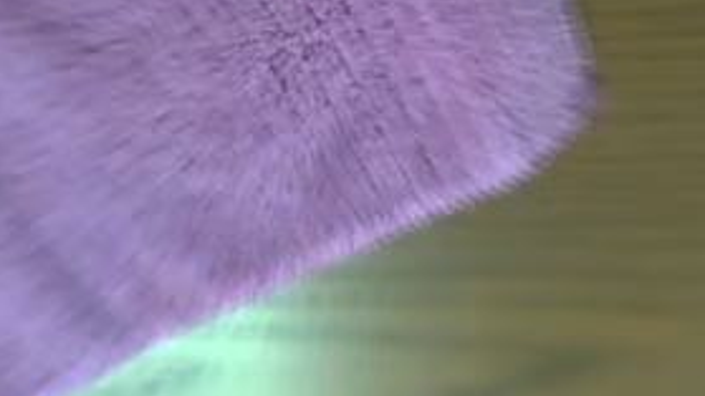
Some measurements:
The spot at pixel 463,187 lies at roughly 20.9 centimeters from the camera.
The spot at pixel 327,71 sits 19.3 centimeters from the camera.
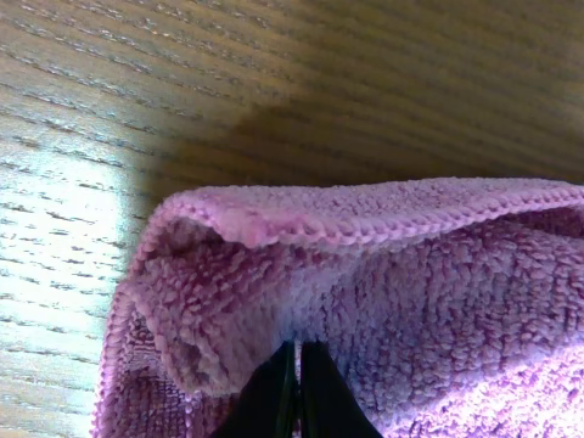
The spot at pixel 331,310 lies at roughly 9.3 centimeters from the camera.
The spot at pixel 426,94 sits 8.7 centimeters from the camera.
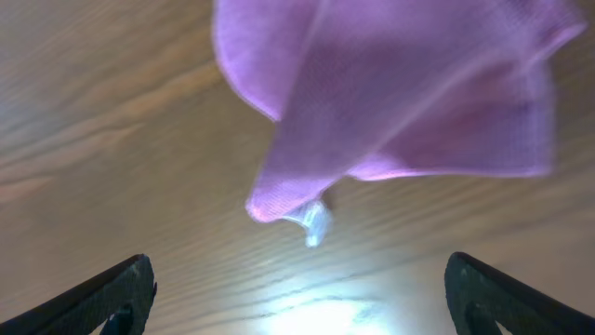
The spot at pixel 118,173 lies at roughly 24.2 centimeters from the camera.
The spot at pixel 417,252 sits 18.4 centimeters from the camera.
